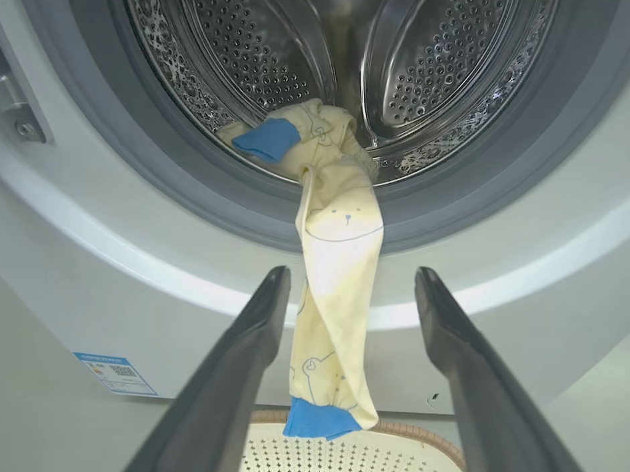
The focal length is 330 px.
Which has the larger distance to the camera, the surface at [403, 245] or the surface at [493, 159]?
Answer: The surface at [403, 245] is the more distant one.
In this picture, how far from the camera is the grey gasket at [193, 189]?
Answer: Its depth is about 0.237 m.
I want to know how far the hanging clothes at [336, 263] is from the camera.
Answer: 0.233 m from the camera.
What's the z-distance of the surface at [473, 267] from the camera?
Answer: About 0.258 m from the camera.
I need to know: is the surface at [311, 219] over 0.54 m from the camera? (Y/N)
Answer: N
the depth at the surface at [62, 44]?
Answer: The camera is 0.180 m from the surface at [62, 44].
Along the optical axis, what's the offset from the surface at [96, 40] to the surface at [573, 305]?
Answer: Roughly 0.061 m farther from the camera.
How far is the grey gasket at [193, 189] located from the hanging clothes at [336, 263]?
Answer: It comes to 0.113 m.
